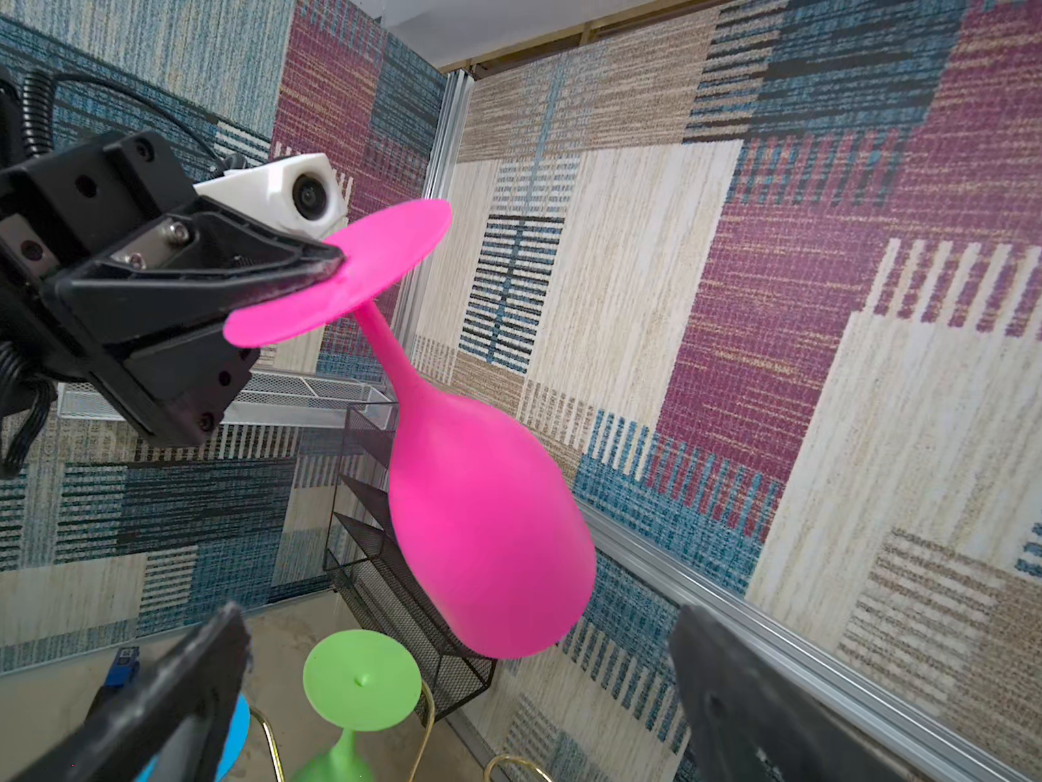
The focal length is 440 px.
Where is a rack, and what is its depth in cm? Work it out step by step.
Pixel: (464, 672)
Endpoints: (341, 446), (450, 712)
Size in pixels = sqrt((450 - 341)**2 + (712 - 446)**2) = 287 px
Real size ~ 45.9 cm
Depth = focal length * real size / size in pixels = 440 * 45.9 / 287 = 70.4 cm
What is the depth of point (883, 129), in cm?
37.8
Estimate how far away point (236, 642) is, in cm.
9.3
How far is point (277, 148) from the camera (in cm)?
64.0
